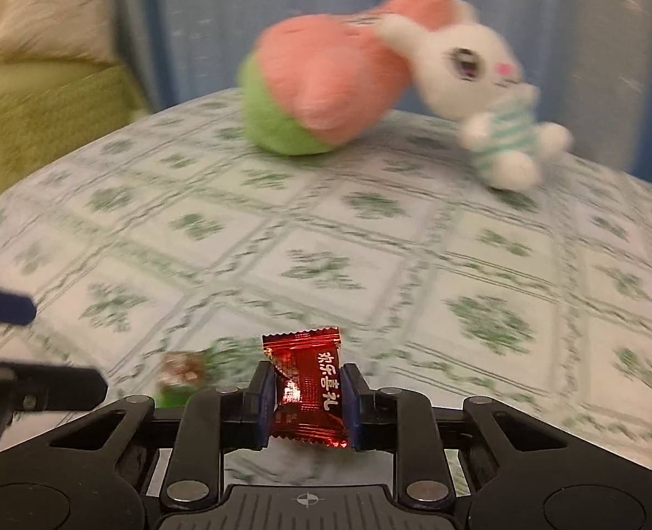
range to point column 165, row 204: 30.3 cm
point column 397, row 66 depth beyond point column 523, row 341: 13.2 cm
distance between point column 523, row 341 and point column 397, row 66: 25.6 cm
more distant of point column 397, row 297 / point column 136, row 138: Point column 136, row 138
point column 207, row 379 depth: 17.1 cm
